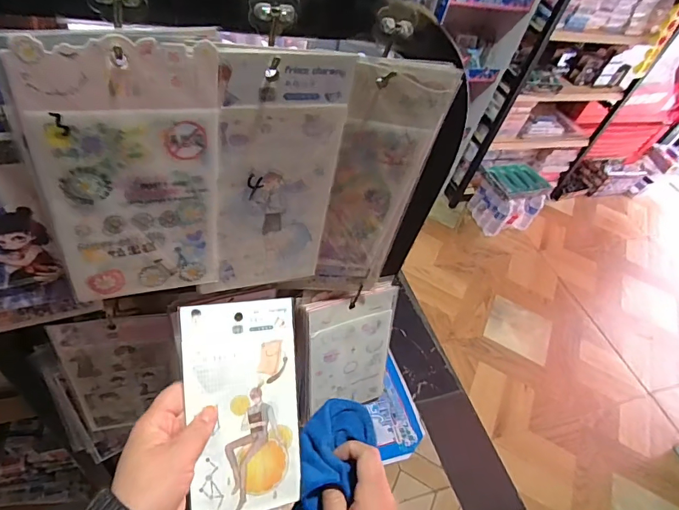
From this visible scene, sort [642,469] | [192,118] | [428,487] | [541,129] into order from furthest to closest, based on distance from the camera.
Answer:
[541,129]
[642,469]
[428,487]
[192,118]

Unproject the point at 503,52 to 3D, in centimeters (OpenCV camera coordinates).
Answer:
(62.0, -76.5, 175.6)

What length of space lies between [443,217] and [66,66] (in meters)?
2.079

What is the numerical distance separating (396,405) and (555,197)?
152.6cm

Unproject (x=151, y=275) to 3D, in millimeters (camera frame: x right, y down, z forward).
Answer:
(-140, 15, 309)

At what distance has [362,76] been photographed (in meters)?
0.275

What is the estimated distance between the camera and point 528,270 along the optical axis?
1984 millimetres

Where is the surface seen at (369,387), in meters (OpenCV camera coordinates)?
(0.037, 0.168, 0.538)

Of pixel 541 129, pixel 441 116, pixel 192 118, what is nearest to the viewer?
pixel 192 118

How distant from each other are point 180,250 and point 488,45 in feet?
6.011

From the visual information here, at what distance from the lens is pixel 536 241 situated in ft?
7.229

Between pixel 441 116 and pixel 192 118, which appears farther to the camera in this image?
pixel 441 116

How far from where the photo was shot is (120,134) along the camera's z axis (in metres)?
0.234

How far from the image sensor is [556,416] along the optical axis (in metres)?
1.556

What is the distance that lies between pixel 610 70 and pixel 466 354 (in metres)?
1.326

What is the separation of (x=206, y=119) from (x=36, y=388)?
33.9cm

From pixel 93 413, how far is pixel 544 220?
88.76 inches

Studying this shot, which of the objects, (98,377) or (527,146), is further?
(527,146)

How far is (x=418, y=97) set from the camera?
0.966 ft

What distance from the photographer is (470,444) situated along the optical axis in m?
1.417

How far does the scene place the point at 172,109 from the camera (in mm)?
239

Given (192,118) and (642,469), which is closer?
(192,118)

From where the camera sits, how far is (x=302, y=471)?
1.285 ft
